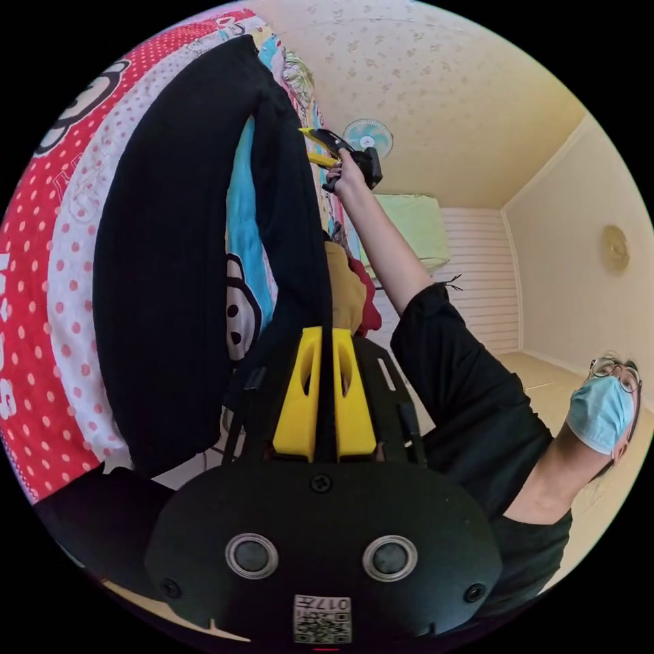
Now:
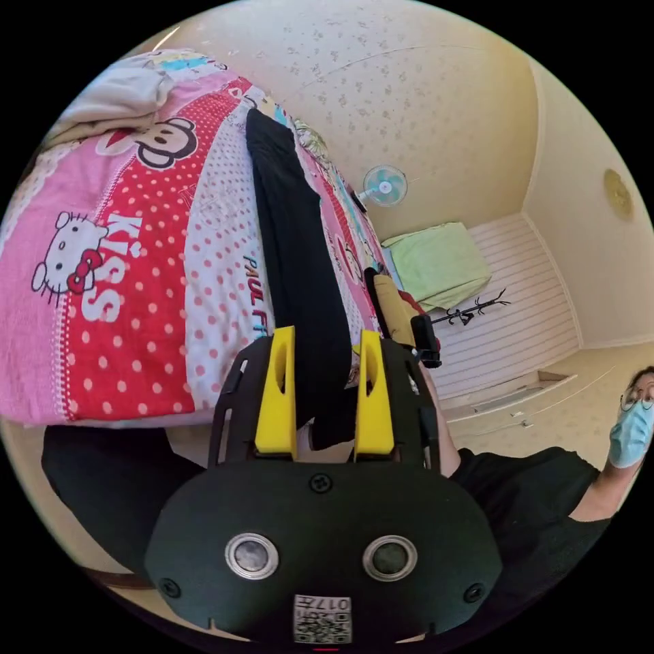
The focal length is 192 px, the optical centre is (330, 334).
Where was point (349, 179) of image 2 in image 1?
[329, 123]
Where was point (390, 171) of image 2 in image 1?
[378, 128]
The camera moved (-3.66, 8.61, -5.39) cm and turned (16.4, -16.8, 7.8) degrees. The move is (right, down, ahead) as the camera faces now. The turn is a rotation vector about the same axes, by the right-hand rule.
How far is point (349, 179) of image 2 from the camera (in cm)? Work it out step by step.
Same point in image 1: (329, 123)
Lens distortion: too large to triangulate
Depth ~ 129.1 cm
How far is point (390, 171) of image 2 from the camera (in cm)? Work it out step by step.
Same point in image 1: (378, 128)
Lens distortion: too large to triangulate
Depth ~ 105.4 cm
